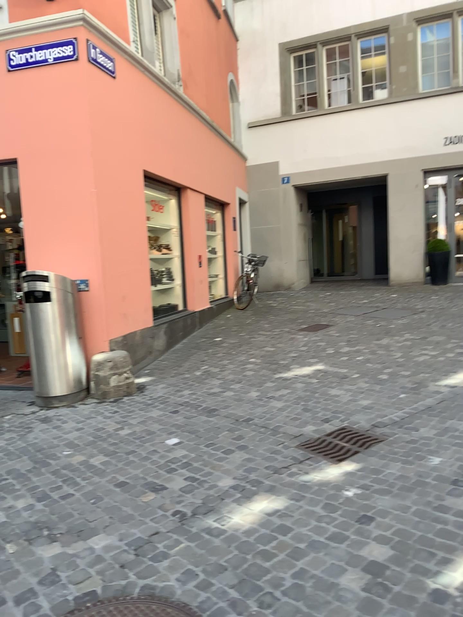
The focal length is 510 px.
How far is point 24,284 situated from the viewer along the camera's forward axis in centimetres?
479

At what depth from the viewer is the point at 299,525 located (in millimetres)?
2453

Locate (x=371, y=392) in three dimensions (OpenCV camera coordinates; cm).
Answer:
(119, 74, 440)

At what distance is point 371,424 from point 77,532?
7.03ft

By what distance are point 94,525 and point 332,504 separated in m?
1.22

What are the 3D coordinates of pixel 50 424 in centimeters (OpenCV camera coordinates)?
(-152, 98, 430)

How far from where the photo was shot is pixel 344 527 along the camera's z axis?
2.40 m

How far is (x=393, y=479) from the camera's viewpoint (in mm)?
2852

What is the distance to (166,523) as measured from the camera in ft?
8.44

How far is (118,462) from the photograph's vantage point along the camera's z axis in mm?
3391

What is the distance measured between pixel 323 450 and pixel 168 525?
1.21 metres

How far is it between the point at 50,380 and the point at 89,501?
2242 millimetres

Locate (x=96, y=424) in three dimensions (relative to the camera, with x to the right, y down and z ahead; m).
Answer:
(-1.11, 0.96, 4.20)

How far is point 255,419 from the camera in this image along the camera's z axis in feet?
13.3

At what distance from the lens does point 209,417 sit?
418 cm

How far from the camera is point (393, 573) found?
2.04m
